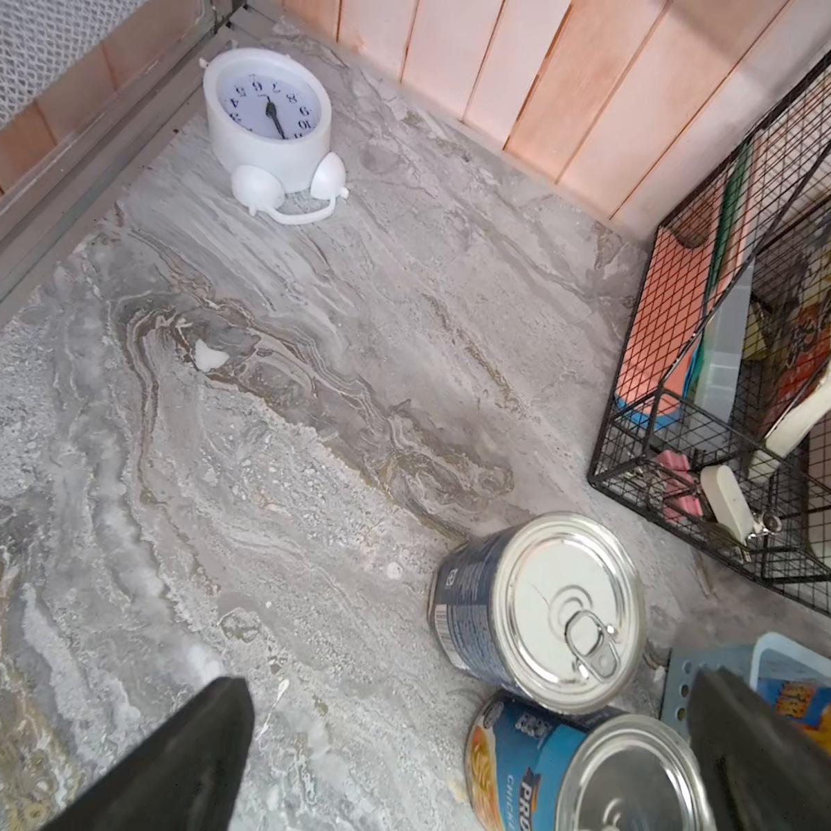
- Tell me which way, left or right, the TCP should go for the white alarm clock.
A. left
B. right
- A
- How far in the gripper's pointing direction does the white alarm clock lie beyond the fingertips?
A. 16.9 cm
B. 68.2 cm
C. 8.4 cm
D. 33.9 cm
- D
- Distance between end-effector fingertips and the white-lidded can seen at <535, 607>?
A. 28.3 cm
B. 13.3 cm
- B
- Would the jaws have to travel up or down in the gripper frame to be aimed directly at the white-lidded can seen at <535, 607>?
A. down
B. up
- A
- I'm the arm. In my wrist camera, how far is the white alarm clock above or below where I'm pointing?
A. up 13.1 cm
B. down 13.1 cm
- A
